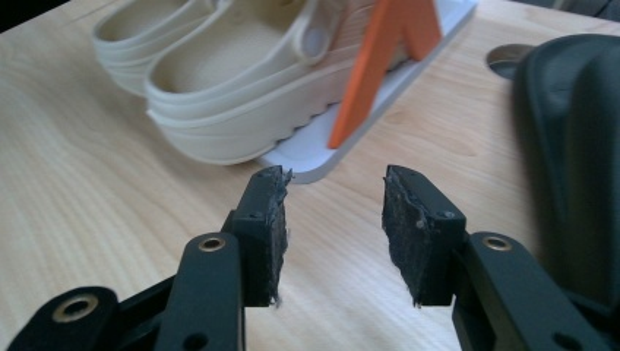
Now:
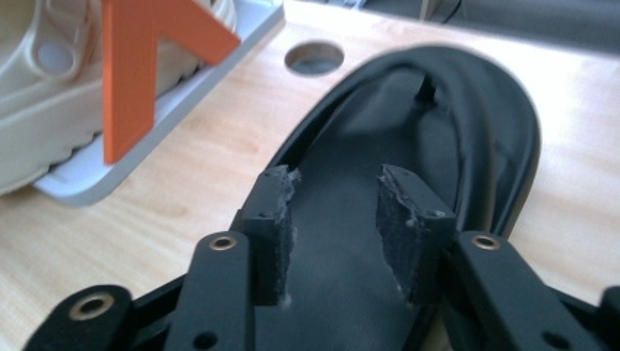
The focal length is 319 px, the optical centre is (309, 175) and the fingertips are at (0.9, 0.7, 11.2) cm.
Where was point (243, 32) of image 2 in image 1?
[445, 28]
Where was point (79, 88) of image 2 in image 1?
[318, 72]
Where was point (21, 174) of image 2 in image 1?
[257, 147]
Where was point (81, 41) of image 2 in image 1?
[335, 28]
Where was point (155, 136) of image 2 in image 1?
[366, 126]
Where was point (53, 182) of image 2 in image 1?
[281, 158]
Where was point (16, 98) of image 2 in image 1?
[277, 77]
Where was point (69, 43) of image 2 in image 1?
[326, 29]
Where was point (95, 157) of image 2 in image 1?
[314, 139]
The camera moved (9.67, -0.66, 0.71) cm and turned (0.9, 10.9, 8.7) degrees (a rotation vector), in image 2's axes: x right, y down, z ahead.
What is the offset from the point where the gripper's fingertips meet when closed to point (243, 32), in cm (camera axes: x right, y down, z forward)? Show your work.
In image 1: (445, 28)
Lens distortion: small
Corrected for the turn = (445, 28) rotated by (-0.9, -10.9, -8.7) degrees = (356, 28)
Parallax in x = 356 − 243 = 113 px
Pixels from centre = 356 − 309 = 47 px
Depth = (focal length × move right − pixels from centre × move ahead) ÷ parallax = (319 × 9.67 − 47 × 0.71) ÷ 113 = (3084.73 − 33.37) ÷ 113 = 3051.36 ÷ 113 = 27.0 cm
Right of the camera = (x − centre x) × depth ÷ focal length = (243 − 309) × 27.0 ÷ 319 = -5.6 cm
Down from the camera = (y − centre y) × depth ÷ focal length = (32 − 175) × 27.0 ÷ 319 = -12.1 cm
Offset = (right, down, depth) − fingertips = (-5.6, -12.1, 27.0) − (0.9, 0.7, 11.2) = (-6.5, -12.8, 15.8) cm
Between the fingers? no
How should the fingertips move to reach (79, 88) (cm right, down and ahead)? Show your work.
In image 1: (318, 72)
Lens distortion: small
Corrected for the turn = (318, 72) rotated by (-0.9, -10.9, -8.7) degrees = (242, 80)
Parallax in x = 242 − 79 = 163 px
Pixels from centre = 242 − 309 = -67 px
Depth = (focal length × move right − pixels from centre × move ahead) ÷ parallax = (319 × 9.67 − (-67) × 0.71) ÷ 163 = (3084.73 − (-47.57)) ÷ 163 = 3132.3 ÷ 163 = 19.2 cm
Right of the camera ≈ -14.0 cm
Down from the camera ≈ -5.3 cm
Offset = (right, down, depth) − fingertips = (-14.0, -5.3, 19.2) − (0.9, 0.7, 11.2) = (-14.9, -6.0, 8.0) cm
Between the fingers? no
